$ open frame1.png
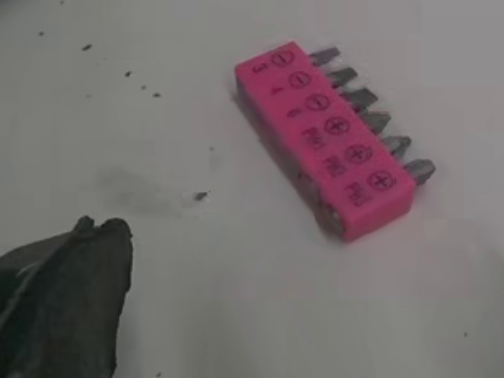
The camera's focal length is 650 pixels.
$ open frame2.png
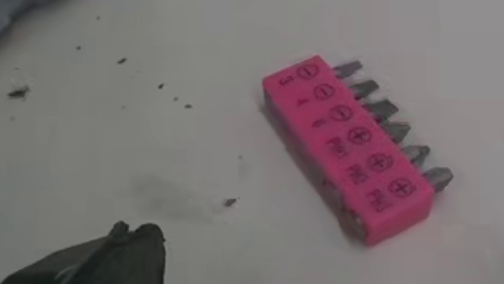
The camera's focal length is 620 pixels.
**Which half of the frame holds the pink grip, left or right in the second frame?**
right

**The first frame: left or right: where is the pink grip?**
right

